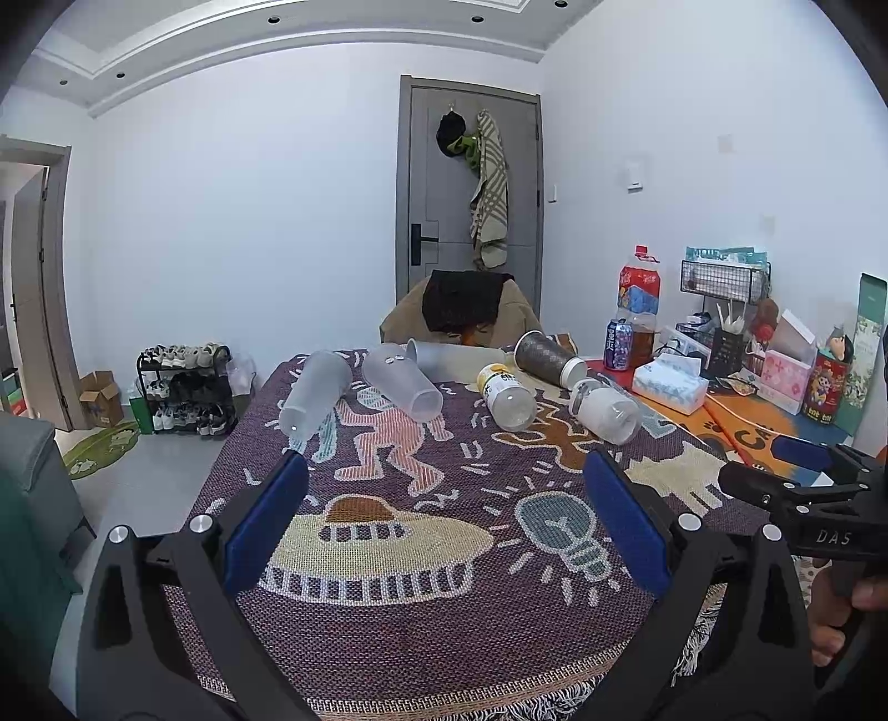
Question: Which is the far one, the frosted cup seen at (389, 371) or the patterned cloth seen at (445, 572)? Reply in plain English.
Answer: The frosted cup is deeper.

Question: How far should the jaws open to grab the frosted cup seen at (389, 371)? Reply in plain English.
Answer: Roughly 0.067 meters.

